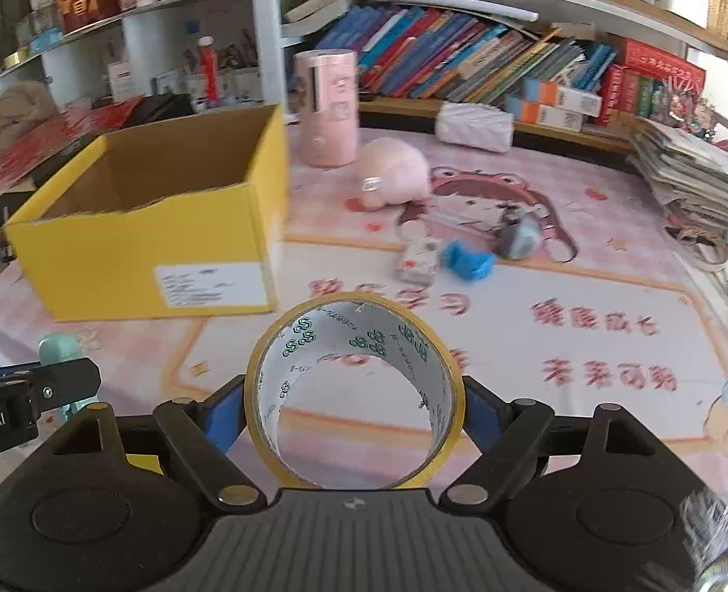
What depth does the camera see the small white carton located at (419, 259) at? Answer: 350 mm.
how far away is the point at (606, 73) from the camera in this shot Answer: 549 mm.
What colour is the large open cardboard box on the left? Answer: The large open box is yellow.
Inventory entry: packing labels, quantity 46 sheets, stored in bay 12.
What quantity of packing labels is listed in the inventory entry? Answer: 46 sheets
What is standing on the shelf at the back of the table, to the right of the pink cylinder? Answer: A row of books
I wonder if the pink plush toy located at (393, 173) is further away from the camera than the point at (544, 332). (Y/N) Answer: Y.
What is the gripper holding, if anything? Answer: The gripper is holding a roll of tape between its jaws.
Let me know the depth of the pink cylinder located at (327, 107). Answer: 470 mm.
